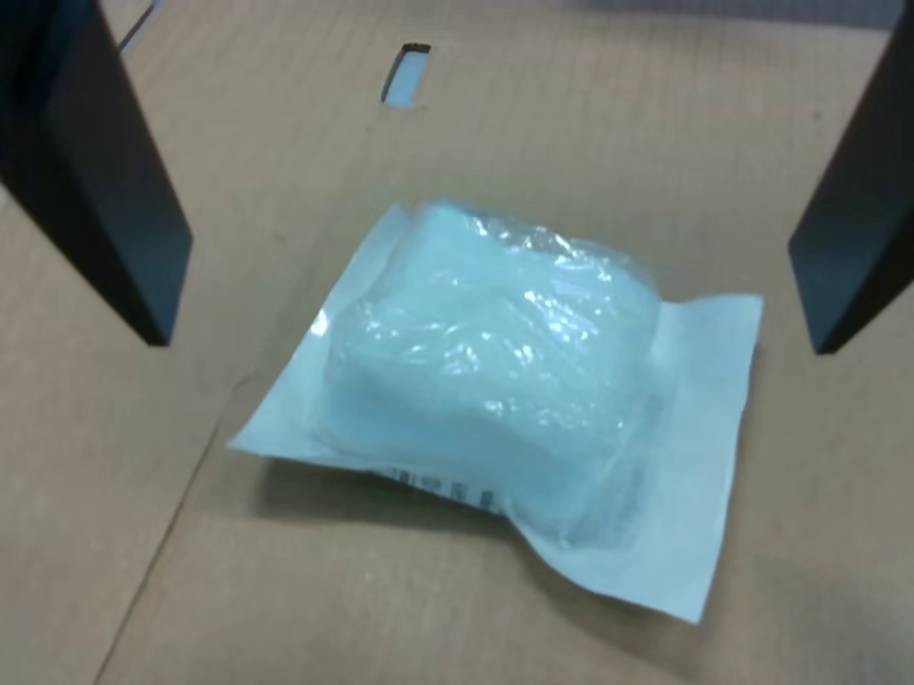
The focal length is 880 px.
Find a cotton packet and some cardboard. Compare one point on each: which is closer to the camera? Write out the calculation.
Cotton packet: at (493, 363), depth ≈ 14.5 cm
Cardboard: at (671, 136), depth ≈ 22.4 cm
Depths: 14.5 < 22.4
Closer to the camera: cotton packet
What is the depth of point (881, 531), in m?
0.16
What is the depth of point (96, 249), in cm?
9.9
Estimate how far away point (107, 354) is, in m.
0.18
